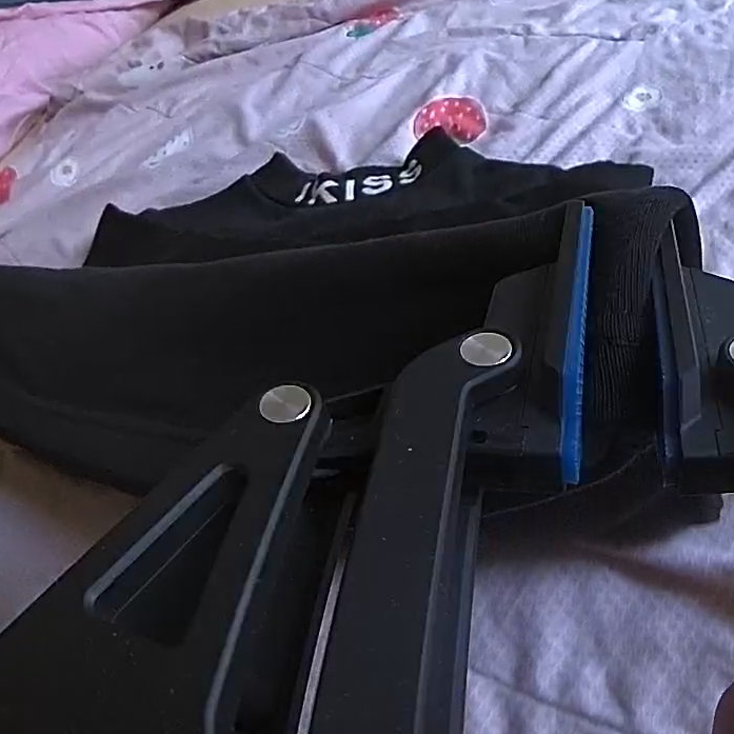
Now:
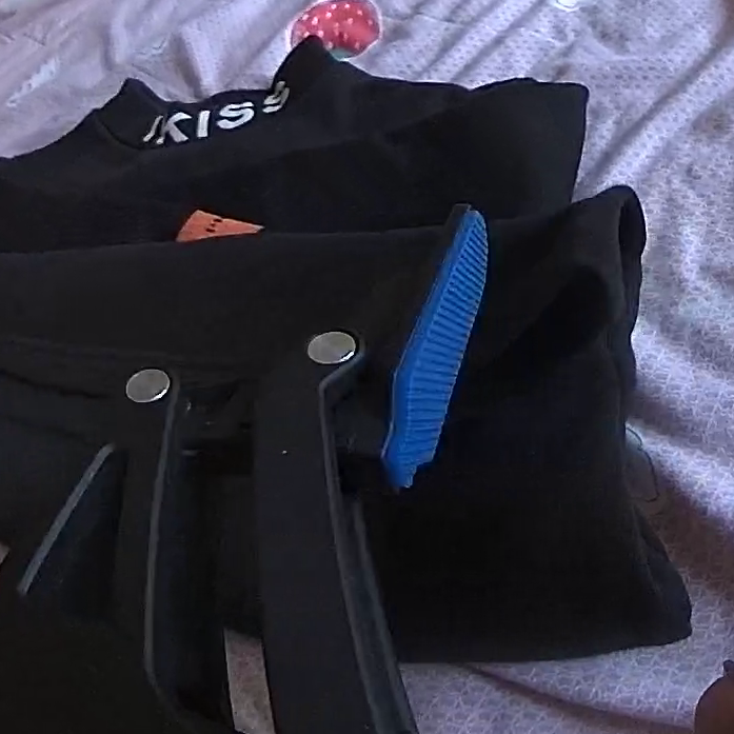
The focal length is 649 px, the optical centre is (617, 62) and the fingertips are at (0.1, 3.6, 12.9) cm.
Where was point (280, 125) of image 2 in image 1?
[416, 192]
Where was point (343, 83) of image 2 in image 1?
[466, 163]
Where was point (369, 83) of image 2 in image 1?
[486, 163]
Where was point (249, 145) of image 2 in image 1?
[392, 206]
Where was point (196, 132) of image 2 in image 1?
[344, 195]
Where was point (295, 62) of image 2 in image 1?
[424, 147]
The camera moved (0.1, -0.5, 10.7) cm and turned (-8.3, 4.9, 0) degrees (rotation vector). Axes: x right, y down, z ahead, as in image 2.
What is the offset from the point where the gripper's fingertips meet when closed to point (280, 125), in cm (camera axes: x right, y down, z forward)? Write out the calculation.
Same point in image 1: (416, 192)
Lens distortion: too large to triangulate
Depth ≈ 27.6 cm
Right of the camera ≈ -15.9 cm
Down from the camera ≈ 3.0 cm
From the fingertips = (right, down, depth) - fingertips = (-15.9, 3.0, 27.6) - (0.1, 3.6, 12.9) = (-16.0, -0.6, 14.7) cm
Would the fingertips close on that exact spot? no
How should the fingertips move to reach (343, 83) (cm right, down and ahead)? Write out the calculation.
Same point in image 1: (466, 163)
Lens distortion: too large to triangulate
Depth ≈ 29.7 cm
Right of the camera ≈ -13.4 cm
Down from the camera ≈ 1.0 cm
From the fingertips = (right, down, depth) - fingertips = (-13.4, 1.0, 29.7) - (0.1, 3.6, 12.9) = (-13.5, -2.6, 16.8) cm
Would the fingertips close on that exact spot? no
